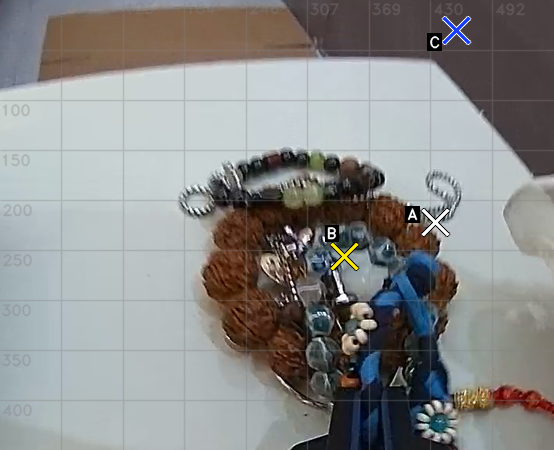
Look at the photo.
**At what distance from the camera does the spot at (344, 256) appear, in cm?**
The spot at (344, 256) lies at roughly 16.9 centimetres from the camera.

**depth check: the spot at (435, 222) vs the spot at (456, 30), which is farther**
Ranking the spot at (435, 222) and the spot at (456, 30) by depth, the farther comes out as the spot at (456, 30).

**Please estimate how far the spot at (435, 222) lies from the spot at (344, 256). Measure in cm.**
The actual distance between the spot at (435, 222) and the spot at (344, 256) is close to 6.9 centimetres.

